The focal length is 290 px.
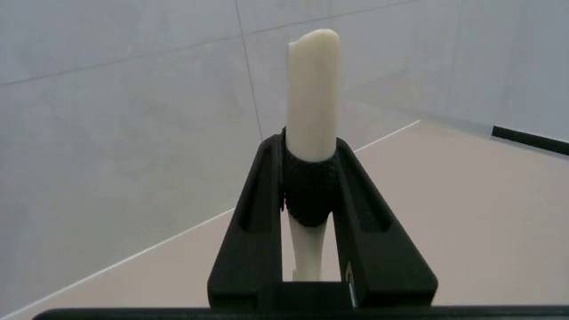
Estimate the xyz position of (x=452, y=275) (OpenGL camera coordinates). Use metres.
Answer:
(0.250, -0.163, -0.426)

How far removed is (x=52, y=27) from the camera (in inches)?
13.73

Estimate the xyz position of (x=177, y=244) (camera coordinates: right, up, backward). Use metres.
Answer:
(-0.196, -0.147, -0.538)

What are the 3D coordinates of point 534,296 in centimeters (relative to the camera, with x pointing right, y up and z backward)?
(33.7, -17.6, -38.8)

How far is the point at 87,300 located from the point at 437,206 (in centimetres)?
61.4

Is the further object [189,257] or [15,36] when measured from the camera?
[189,257]

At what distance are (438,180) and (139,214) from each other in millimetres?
581

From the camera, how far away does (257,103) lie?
0.54 meters

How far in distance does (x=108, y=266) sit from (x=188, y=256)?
141mm

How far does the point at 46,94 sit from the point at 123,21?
136mm

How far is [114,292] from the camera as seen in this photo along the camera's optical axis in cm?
46.3

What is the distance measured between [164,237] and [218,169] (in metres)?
0.16

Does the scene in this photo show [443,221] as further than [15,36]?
Yes

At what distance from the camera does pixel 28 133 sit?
37.5 centimetres

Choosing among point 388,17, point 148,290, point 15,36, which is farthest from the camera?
point 388,17

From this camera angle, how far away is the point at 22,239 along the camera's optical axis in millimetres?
418

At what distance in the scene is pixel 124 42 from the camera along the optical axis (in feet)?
1.29

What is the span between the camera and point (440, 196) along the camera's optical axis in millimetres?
562

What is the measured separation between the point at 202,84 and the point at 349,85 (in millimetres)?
327

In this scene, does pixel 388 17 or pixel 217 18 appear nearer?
pixel 217 18

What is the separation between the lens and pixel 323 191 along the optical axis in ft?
0.32

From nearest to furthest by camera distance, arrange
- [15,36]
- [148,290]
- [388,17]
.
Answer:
[15,36], [148,290], [388,17]

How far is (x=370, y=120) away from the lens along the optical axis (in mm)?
722
